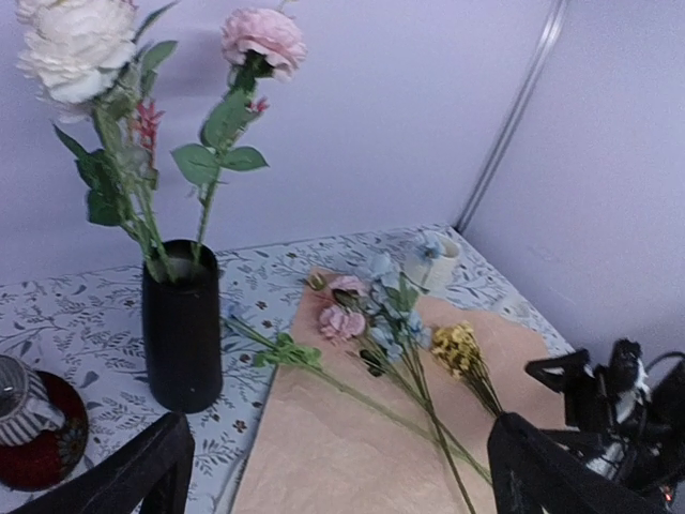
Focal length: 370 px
Prompt: Tool tip moves 10 cm along its heading. Still short of the black vase at (182, 329) afterwards? Write 1 for yes and 0 for no.
Response: 1

Prompt: How far left/right must the TCP travel to sit in line with the black vase at (182, 329), in cm?
Response: 14.1 cm to the left

